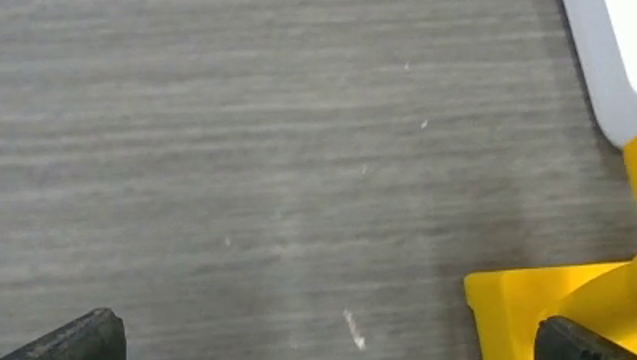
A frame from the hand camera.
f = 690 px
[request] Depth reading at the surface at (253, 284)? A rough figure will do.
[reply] 7 inches.
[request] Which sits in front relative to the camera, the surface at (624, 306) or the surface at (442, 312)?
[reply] The surface at (624, 306).
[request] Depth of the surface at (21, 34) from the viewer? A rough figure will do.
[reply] 8 inches.
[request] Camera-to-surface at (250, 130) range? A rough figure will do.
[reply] 8 inches.
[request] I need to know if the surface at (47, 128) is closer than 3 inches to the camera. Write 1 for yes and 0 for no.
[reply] 0
